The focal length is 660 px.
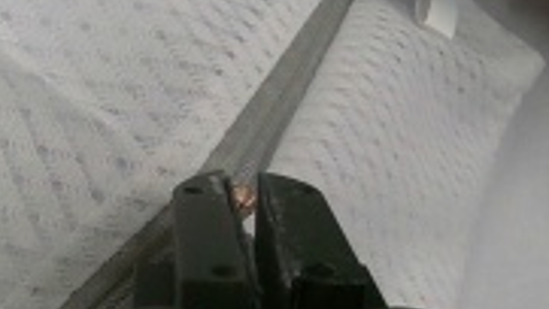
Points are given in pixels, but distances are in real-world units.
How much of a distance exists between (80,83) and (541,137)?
0.18 m

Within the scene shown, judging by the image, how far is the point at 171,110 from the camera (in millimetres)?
144

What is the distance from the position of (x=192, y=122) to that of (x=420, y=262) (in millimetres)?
75

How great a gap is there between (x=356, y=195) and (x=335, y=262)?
0.295ft

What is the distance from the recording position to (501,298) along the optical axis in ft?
0.71

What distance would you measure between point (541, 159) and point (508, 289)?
0.06 meters

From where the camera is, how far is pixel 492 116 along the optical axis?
22.4 centimetres

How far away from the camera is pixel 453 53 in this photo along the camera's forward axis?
8.61 inches

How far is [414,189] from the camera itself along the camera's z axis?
0.19 meters

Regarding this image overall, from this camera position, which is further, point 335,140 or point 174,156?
point 335,140

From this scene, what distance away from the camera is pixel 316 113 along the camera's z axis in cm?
17.8

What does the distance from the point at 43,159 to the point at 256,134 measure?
57 millimetres

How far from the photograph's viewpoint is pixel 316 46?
189 mm

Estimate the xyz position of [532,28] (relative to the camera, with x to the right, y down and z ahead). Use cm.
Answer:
(9.7, -4.7, 27.6)

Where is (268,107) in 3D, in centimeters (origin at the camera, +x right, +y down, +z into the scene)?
(-0.2, -1.2, 17.0)

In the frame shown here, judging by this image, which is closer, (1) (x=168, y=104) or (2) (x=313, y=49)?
(1) (x=168, y=104)

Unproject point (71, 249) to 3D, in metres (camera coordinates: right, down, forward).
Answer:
(-0.036, 0.017, 0.112)

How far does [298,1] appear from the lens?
188 mm

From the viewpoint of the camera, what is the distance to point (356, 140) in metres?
0.18

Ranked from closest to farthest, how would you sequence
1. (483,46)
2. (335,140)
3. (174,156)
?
1. (174,156)
2. (335,140)
3. (483,46)

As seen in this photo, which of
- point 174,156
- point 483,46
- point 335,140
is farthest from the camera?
point 483,46

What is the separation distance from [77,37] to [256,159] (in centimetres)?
5.1

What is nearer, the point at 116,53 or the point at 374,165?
the point at 116,53
